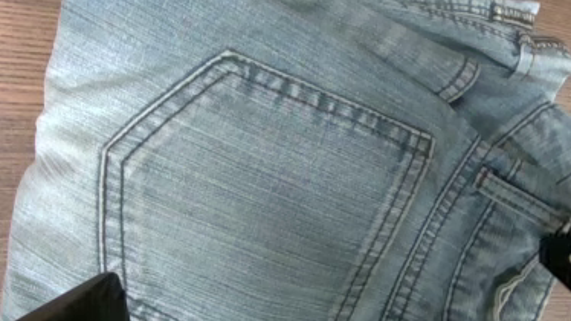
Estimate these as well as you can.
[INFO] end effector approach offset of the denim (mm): 159
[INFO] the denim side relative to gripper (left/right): left
